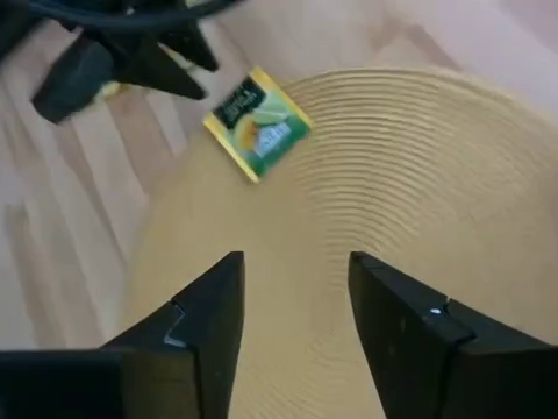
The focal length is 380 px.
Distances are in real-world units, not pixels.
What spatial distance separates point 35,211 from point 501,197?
0.414 m

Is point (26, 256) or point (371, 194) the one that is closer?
point (371, 194)

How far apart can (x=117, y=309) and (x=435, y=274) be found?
25.5 centimetres

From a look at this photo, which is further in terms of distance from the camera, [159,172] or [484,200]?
[159,172]

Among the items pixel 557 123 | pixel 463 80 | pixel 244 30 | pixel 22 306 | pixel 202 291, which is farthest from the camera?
pixel 22 306

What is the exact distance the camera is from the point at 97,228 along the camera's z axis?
13.65 inches

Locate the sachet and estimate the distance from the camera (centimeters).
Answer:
[257, 126], 30.5 centimeters

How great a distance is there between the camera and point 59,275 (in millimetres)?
353

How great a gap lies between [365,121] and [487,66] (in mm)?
86

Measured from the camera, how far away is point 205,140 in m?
0.322

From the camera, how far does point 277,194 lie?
29.0cm

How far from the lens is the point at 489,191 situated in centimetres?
24.1

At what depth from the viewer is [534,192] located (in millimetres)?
233

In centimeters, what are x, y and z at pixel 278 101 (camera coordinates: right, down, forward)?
(-0.1, -8.6, 30.4)

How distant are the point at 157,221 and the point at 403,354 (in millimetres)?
279

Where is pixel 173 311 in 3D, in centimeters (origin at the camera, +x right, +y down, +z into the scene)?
(-2.0, 1.9, 7.0)

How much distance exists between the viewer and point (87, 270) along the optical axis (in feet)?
1.120

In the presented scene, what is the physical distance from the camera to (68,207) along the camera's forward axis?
0.365 meters
